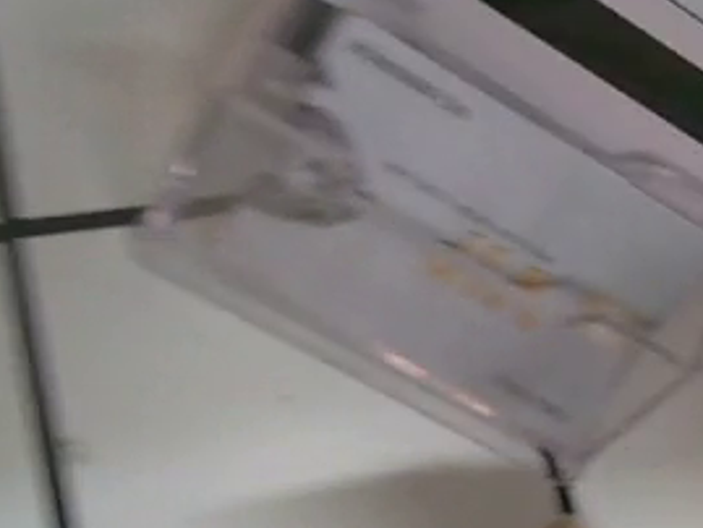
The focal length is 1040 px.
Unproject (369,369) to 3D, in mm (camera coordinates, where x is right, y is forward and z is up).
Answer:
(4, 219, -22)

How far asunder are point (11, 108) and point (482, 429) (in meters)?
0.115

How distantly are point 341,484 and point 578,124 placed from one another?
8.7cm

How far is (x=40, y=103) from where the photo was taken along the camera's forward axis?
221mm

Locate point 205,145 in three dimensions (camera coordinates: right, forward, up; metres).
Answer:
(-0.027, 0.205, 0.023)

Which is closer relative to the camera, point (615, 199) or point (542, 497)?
point (615, 199)

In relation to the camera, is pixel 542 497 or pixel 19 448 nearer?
pixel 19 448

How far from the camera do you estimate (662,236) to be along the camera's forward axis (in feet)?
0.659

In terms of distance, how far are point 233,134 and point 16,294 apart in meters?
0.051

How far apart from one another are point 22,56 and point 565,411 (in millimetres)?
133

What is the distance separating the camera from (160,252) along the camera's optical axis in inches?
8.44

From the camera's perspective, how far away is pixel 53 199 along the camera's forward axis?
216mm

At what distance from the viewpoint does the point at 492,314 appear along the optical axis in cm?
20.9

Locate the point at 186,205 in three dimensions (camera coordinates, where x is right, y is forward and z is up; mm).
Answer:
(-31, 210, 11)

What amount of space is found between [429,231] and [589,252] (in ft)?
0.105

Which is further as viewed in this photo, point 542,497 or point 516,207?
point 542,497

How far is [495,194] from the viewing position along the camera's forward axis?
201 millimetres

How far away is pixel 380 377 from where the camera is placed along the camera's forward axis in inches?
8.63

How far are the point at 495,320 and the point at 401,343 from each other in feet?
0.066

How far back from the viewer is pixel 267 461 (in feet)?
0.691

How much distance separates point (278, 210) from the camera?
0.207 metres
